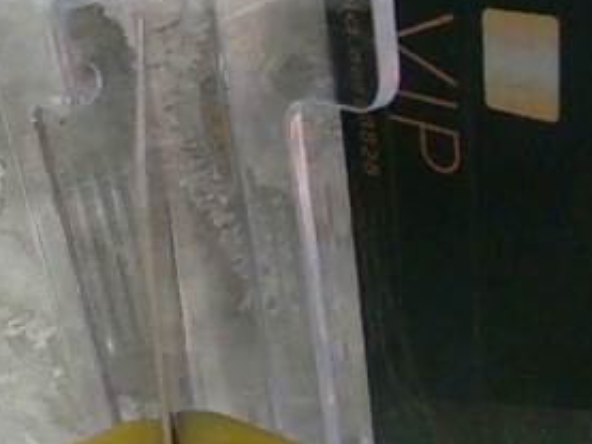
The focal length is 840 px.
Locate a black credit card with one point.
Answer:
[590, 246]

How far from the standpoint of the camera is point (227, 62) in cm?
12.5

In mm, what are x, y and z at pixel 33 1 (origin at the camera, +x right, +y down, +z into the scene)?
(-36, -30, 108)

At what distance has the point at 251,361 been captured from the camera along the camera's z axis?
5.89 inches

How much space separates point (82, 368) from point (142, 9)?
0.195 feet

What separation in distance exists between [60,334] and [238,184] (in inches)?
1.46

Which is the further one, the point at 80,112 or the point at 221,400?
the point at 221,400

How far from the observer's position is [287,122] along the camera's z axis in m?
0.134

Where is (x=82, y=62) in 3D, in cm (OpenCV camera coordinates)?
(-3.0, -2.3, 11.5)

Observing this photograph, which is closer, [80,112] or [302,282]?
[80,112]

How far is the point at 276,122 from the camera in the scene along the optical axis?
13.3 cm

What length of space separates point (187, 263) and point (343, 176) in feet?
0.095

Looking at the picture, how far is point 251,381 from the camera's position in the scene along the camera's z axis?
151 mm

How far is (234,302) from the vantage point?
14.4 centimetres

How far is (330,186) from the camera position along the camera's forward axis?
0.454 ft

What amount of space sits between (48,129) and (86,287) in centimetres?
2.7

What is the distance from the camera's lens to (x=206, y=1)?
120 mm

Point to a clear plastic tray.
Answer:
(227,54)
